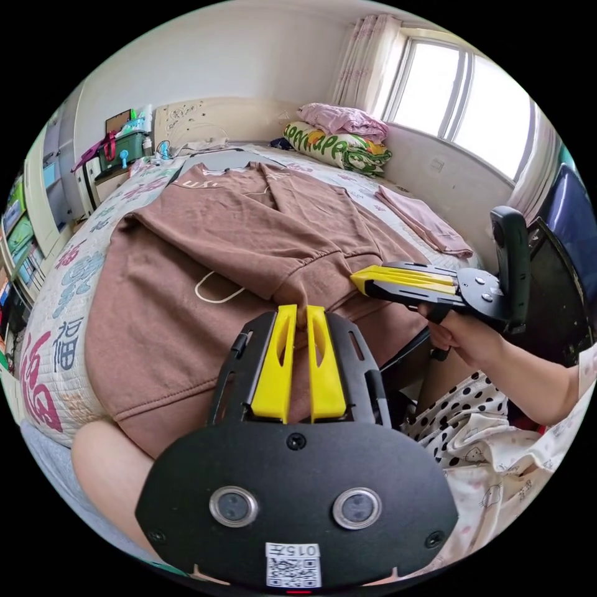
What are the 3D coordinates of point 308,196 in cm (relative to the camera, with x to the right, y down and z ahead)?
(2.5, -32.3, 46.0)

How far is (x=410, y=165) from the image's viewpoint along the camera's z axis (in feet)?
3.725

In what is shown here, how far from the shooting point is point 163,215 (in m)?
0.312

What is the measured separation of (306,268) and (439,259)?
1.791 feet

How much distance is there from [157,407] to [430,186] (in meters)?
1.995

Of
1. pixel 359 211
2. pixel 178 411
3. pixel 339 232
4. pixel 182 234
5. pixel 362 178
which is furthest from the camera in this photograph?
pixel 362 178

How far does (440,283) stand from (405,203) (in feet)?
2.612

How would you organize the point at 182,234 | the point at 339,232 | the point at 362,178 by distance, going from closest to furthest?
the point at 182,234, the point at 339,232, the point at 362,178

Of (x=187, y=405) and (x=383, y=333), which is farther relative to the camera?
(x=383, y=333)

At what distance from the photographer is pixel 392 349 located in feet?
0.734

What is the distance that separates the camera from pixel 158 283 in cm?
20.6

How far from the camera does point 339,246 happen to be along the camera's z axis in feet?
1.042

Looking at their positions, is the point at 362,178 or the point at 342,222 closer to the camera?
the point at 342,222

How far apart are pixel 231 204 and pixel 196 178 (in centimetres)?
30.0

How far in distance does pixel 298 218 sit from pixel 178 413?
0.397 metres

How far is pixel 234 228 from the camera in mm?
319

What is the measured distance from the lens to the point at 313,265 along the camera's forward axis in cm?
25.0

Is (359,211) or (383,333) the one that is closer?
(383,333)

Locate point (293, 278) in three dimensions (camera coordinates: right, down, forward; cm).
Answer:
(-0.7, -3.3, 21.9)

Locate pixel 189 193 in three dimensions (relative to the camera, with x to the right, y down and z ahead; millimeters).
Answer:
(-328, -334, 396)

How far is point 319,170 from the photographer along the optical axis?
36.42 inches

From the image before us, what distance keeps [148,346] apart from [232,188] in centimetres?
50.5

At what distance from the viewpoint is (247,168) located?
0.612 meters
